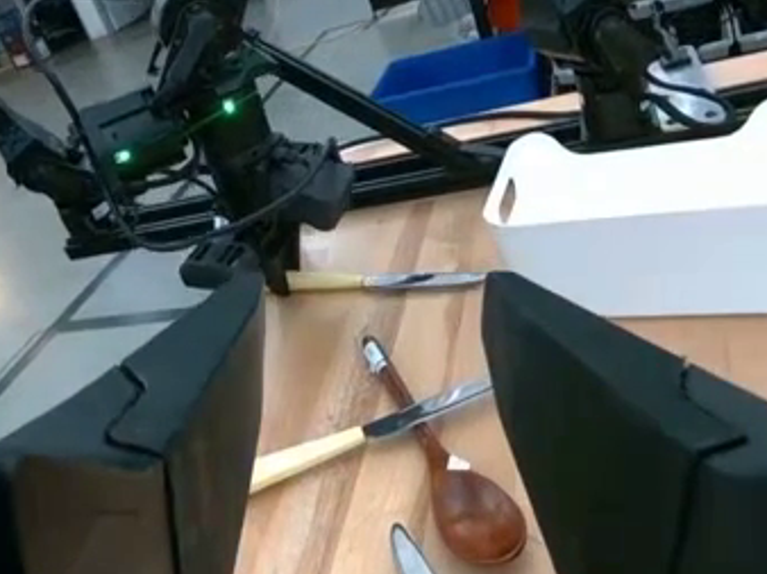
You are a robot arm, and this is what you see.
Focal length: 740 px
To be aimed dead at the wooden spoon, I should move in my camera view down.
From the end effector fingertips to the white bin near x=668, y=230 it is 37.6 cm.
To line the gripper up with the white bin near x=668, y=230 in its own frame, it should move 20.2 cm to the right and 12.1 cm down.
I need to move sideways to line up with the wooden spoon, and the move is 7.6 cm to the right.
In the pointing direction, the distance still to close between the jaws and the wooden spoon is 18.6 cm.
